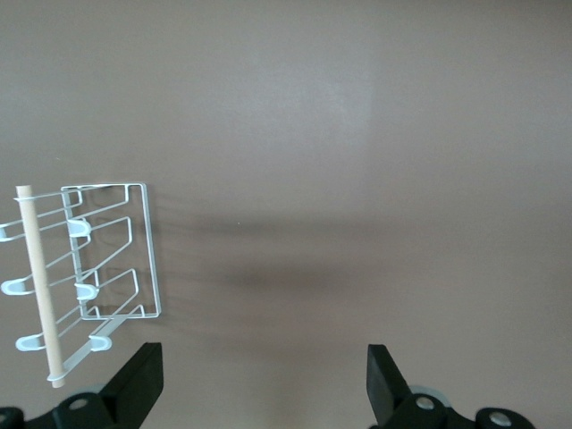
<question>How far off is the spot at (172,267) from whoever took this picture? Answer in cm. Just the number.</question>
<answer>57.9</answer>
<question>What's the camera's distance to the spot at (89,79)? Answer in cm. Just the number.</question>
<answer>52.3</answer>
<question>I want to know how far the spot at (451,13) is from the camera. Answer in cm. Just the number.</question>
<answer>49.6</answer>
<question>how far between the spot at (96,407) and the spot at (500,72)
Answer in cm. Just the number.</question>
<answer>61.6</answer>
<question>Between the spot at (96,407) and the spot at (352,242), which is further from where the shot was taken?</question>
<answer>spot at (352,242)</answer>
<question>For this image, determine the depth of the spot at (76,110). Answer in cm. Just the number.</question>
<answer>53.3</answer>
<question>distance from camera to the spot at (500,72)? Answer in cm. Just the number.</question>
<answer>51.0</answer>
